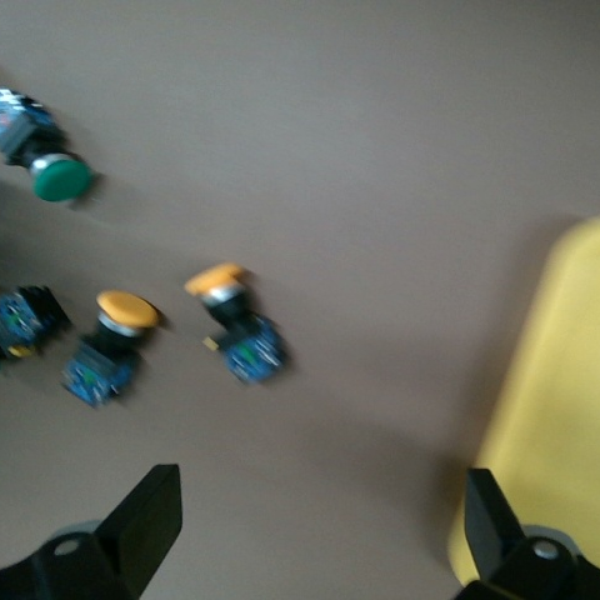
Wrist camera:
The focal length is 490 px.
Relative to the gripper, how far over to the left or right is the yellow buttons seen at (113, 344)? I need it in meters. Format: JSON Count right as positive.
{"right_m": -0.160}
by how far is the yellow buttons seen at (113, 344) above or below the gripper axis in the wrist cam image
I need it in meters. Format: JSON Count up as positive.
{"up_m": 0.010}
